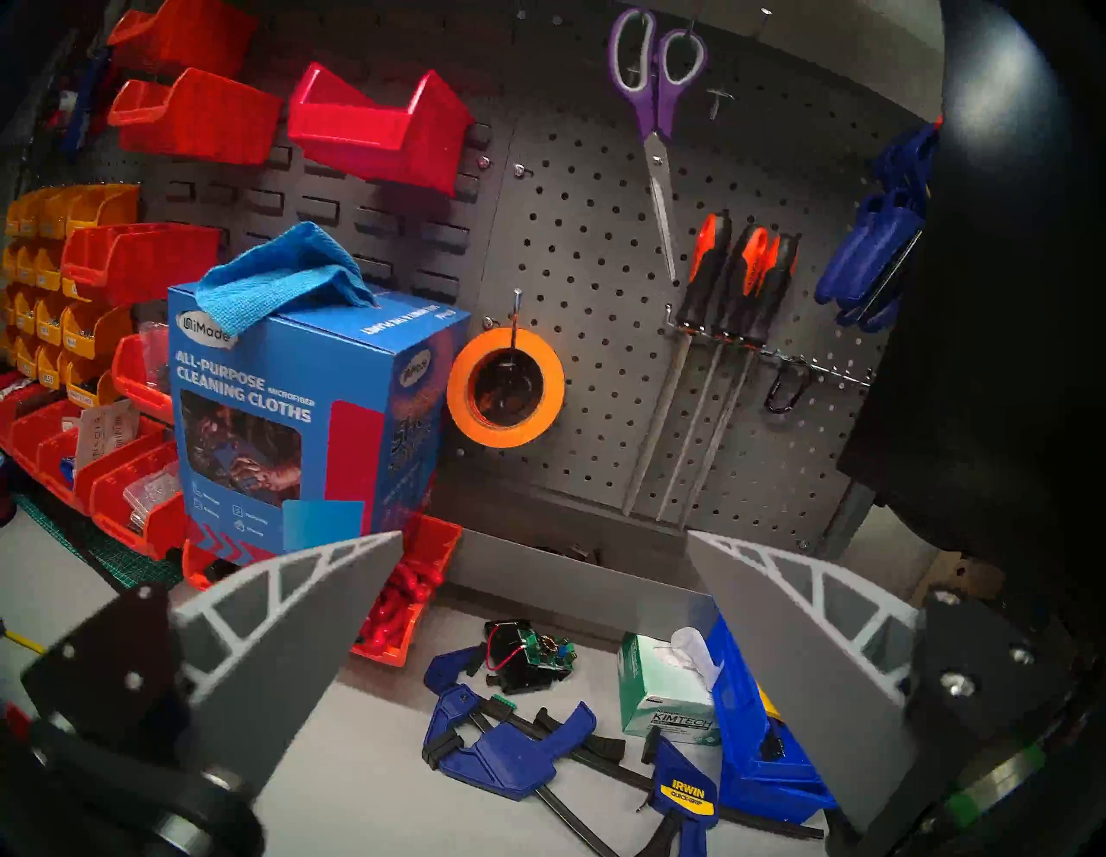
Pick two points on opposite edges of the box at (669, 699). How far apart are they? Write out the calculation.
Physical size ≈ 10.6 cm
Opposite edges: (669, 644), (669, 737)
Size in the image = 737 − 644 = 93 px
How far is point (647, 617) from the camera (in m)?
0.495
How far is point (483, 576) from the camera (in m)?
0.503
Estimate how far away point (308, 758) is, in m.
0.335
